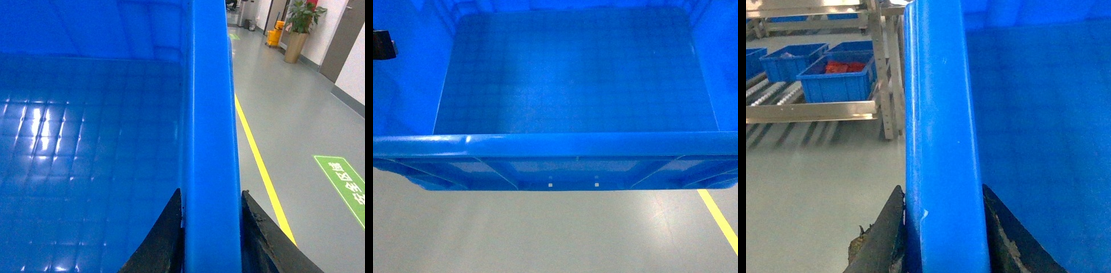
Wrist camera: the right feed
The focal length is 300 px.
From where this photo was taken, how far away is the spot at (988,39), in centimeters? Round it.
~28 cm.

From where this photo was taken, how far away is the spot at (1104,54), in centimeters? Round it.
~27 cm.

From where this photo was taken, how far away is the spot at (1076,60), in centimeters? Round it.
~27 cm.

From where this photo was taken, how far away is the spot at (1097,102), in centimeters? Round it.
~26 cm.

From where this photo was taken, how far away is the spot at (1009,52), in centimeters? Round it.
~28 cm.

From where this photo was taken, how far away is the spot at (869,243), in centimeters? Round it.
~7 cm.

